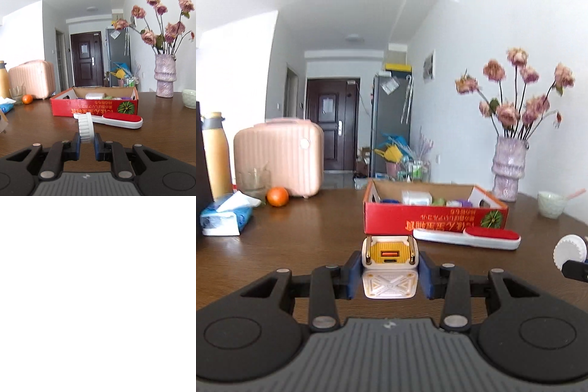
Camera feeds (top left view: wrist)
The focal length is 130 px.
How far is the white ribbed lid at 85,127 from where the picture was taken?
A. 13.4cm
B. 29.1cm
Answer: A. 13.4cm
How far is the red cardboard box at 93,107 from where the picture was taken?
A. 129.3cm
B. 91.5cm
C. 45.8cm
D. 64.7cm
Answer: C. 45.8cm
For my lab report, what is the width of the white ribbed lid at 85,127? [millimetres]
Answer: 15mm
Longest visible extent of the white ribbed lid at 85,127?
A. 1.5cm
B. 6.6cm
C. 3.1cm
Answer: C. 3.1cm
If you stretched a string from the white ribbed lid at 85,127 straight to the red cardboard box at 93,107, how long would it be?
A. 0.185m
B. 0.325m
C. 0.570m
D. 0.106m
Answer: B. 0.325m
